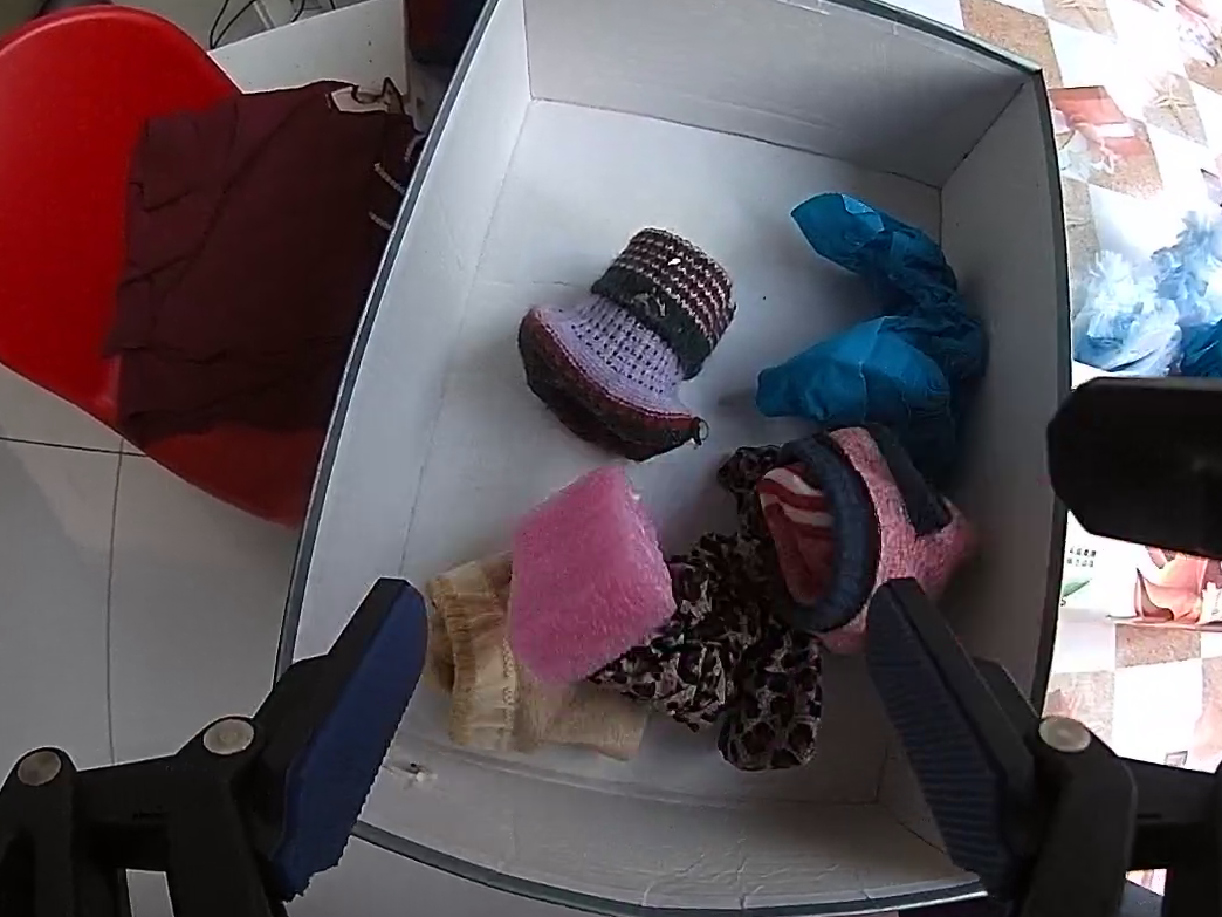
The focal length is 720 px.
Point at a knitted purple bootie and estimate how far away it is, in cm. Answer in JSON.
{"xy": [633, 335], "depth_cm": 23.6}
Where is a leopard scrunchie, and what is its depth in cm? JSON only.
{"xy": [732, 664], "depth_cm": 21.7}
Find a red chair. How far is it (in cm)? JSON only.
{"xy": [41, 214], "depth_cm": 40.3}
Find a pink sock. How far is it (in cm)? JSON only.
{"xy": [867, 541], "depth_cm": 19.3}
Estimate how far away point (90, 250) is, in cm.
46.1
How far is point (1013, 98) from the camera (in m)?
0.242
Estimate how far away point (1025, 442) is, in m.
0.207
